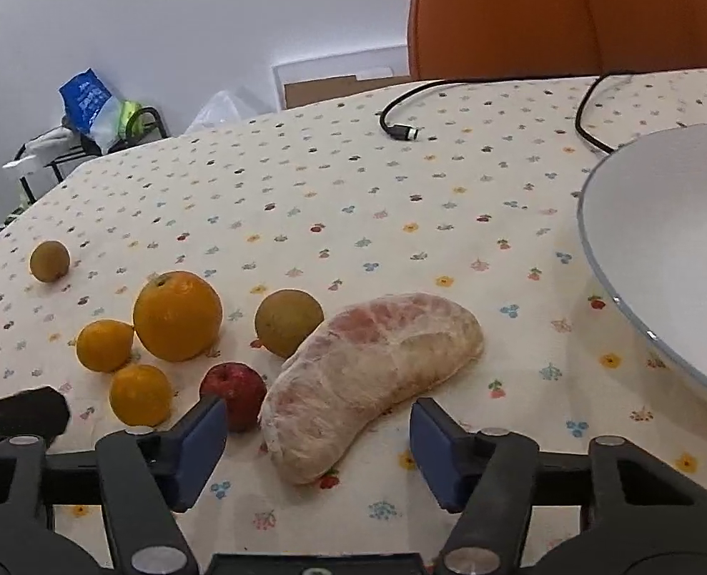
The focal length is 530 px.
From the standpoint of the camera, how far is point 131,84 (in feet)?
5.690

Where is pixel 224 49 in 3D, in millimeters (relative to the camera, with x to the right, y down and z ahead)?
(-422, -793, 1618)

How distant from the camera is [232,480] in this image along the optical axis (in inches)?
6.55

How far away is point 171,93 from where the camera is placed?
1.739 metres

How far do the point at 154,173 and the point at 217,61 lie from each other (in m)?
1.407

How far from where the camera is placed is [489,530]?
6.5 centimetres

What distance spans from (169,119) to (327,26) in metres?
0.686

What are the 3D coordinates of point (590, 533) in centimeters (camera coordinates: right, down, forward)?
(3.2, 3.2, 6.0)

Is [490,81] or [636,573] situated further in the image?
[490,81]

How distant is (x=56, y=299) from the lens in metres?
0.290

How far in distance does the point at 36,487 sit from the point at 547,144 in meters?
0.328

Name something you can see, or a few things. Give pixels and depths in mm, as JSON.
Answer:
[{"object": "white bowl", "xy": [695, 222], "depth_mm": 208}, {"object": "pomelo segment", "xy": [374, 372], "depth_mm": 178}]

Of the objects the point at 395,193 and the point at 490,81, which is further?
the point at 490,81

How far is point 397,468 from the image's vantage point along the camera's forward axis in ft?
0.519

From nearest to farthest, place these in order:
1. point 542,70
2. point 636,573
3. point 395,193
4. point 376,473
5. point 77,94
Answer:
point 636,573 → point 376,473 → point 395,193 → point 542,70 → point 77,94

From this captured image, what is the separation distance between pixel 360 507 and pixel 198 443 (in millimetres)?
66

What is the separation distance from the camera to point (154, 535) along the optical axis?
0.200 feet

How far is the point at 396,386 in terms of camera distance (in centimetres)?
17.7
